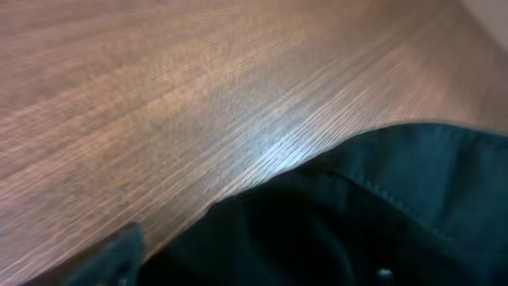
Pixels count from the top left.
Centering the claw on the black garment at <284, 238> means moving it 1.7 cm to the right and 3.7 cm down.
For the fingertips to be even with the black garment at <284, 238>, the arm must advance 3.3 cm.
